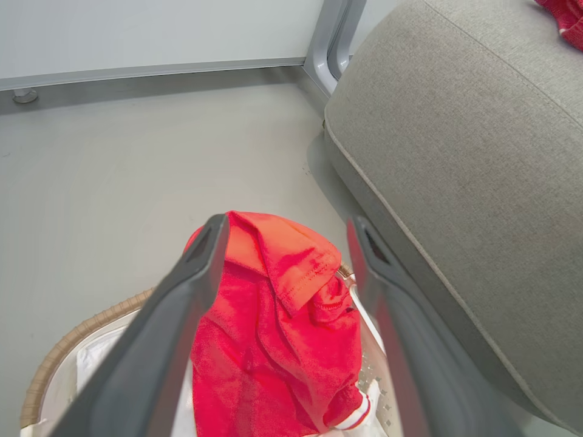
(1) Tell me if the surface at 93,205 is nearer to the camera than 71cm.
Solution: Yes.
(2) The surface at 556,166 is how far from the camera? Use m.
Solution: About 0.272m.
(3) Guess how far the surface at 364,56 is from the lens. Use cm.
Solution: Roughly 40.3cm.
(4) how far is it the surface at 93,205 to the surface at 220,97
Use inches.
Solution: roughly 13.5in
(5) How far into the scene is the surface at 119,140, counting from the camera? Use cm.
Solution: The depth is 49.5cm.
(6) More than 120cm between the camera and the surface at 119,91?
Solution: No.
